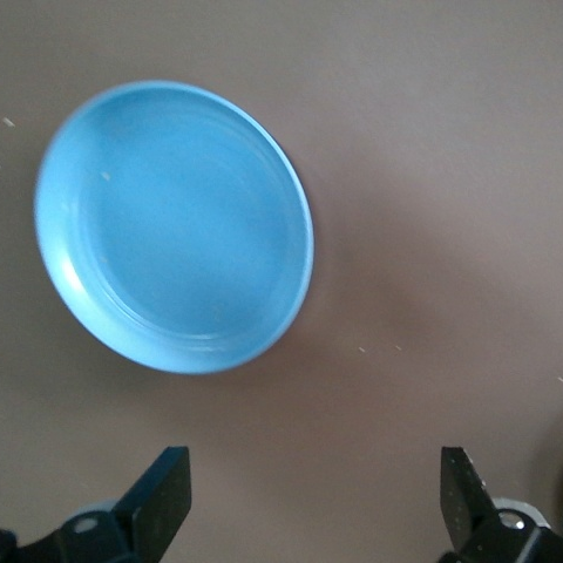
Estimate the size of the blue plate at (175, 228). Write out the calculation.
Physical size ~ 20.0 cm
Edges: (67, 121), (281, 334)
Size in pixels = sqrt((281 - 67)**2 + (334 - 121)**2) = 302 px
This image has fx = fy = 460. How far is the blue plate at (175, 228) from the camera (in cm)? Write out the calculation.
Depth = focal length * physical size / size in pixels = 460 * 20.0 / 302 = 30.5 cm
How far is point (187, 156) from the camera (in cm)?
31.2
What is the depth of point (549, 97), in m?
0.285
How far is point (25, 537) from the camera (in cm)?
43.0
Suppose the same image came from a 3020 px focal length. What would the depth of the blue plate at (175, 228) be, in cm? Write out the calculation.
Depth = focal length * physical size / size in pixels = 3020 * 20.0 / 302 = 200.0 cm
